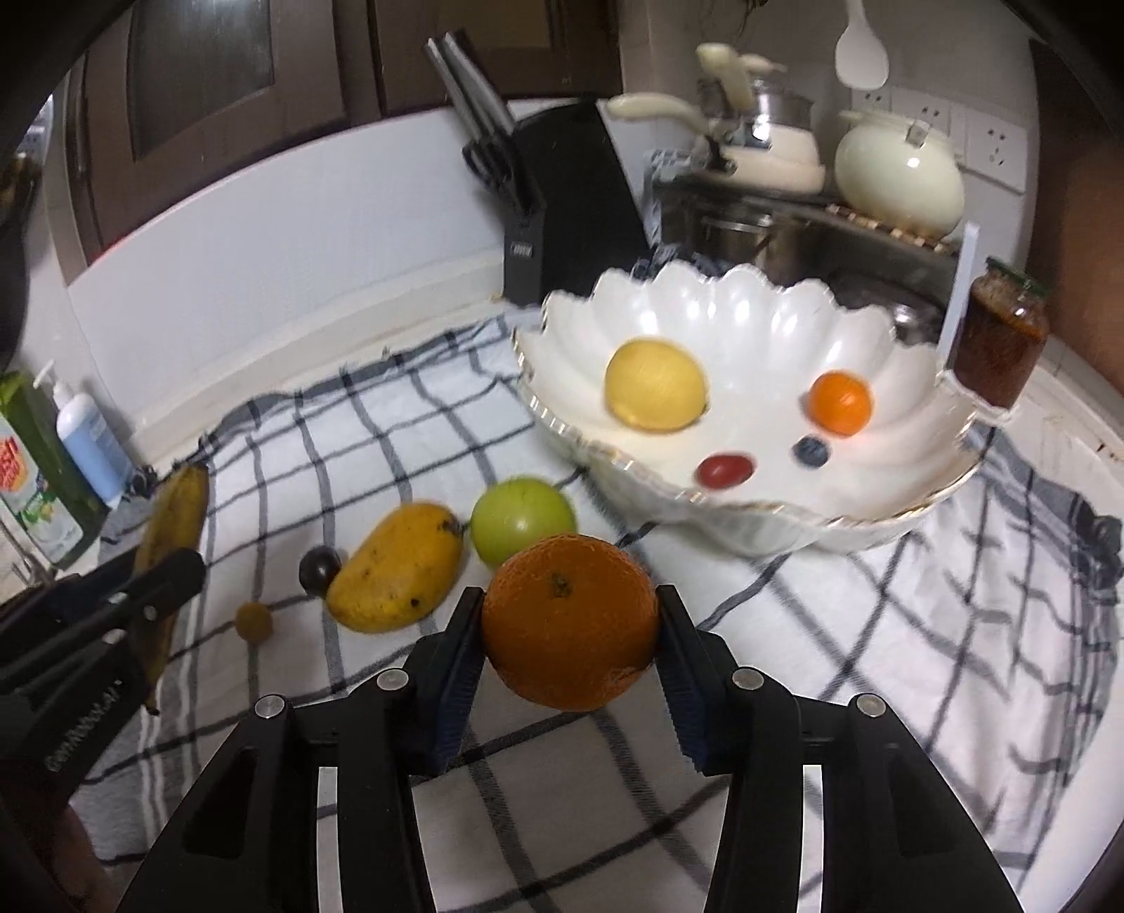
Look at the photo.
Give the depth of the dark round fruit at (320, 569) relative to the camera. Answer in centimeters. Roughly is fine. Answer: It's roughly 20 cm from the lens.
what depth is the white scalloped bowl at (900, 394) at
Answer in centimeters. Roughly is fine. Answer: Its depth is about 23 cm.
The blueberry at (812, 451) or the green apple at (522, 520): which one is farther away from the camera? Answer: It's the blueberry.
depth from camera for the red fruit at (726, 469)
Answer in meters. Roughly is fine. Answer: I'd say 0.22 m.
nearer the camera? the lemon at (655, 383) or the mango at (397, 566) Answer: Pretty sure it's the mango.
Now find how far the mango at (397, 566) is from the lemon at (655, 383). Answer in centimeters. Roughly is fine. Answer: ~16 cm
